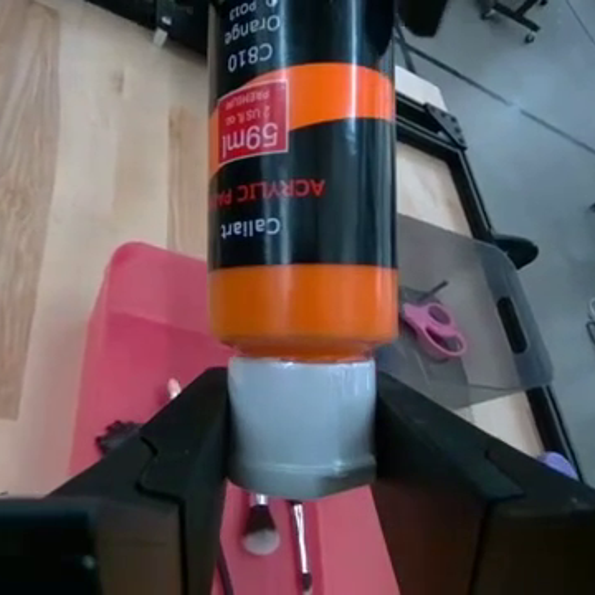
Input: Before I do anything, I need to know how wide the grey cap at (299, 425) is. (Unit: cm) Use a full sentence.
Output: The span of the grey cap at (299, 425) from edge to edge is 2.3 centimetres.
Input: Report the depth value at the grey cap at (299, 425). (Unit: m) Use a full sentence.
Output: From the lens, the grey cap at (299, 425) is about 0.084 metres away.
